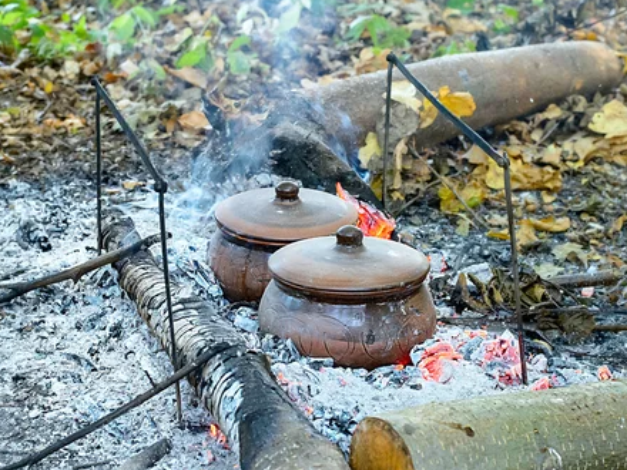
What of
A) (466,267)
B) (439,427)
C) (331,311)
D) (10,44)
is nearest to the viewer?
(439,427)

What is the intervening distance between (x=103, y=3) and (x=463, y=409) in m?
6.74

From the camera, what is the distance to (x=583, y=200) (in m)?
6.48

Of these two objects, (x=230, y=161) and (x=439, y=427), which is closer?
(x=439, y=427)

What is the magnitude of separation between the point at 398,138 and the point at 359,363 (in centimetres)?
269

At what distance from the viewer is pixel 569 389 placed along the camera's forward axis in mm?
3362

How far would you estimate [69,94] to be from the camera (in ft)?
25.7

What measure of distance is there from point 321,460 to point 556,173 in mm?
4206

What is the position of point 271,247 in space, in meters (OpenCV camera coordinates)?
(-0.20, 0.06, 4.50)

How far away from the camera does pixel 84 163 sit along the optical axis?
6.69 metres

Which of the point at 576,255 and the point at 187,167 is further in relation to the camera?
the point at 187,167

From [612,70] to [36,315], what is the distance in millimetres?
5118

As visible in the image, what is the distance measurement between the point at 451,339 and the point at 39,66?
536 cm

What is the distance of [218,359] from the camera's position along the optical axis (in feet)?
12.1

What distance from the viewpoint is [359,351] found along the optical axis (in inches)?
156

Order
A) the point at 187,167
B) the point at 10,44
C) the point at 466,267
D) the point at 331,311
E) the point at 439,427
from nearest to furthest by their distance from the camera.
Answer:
the point at 439,427
the point at 331,311
the point at 466,267
the point at 187,167
the point at 10,44

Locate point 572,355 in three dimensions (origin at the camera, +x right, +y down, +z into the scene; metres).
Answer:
(1.17, 0.54, 4.43)

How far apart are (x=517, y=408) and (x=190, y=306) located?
1582 millimetres

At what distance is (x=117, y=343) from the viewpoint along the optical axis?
4.48 metres

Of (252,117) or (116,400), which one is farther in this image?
(252,117)

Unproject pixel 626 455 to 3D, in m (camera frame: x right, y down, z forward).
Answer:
(1.02, 0.72, 3.21)

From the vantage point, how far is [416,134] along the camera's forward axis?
263 inches

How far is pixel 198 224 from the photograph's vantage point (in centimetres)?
562
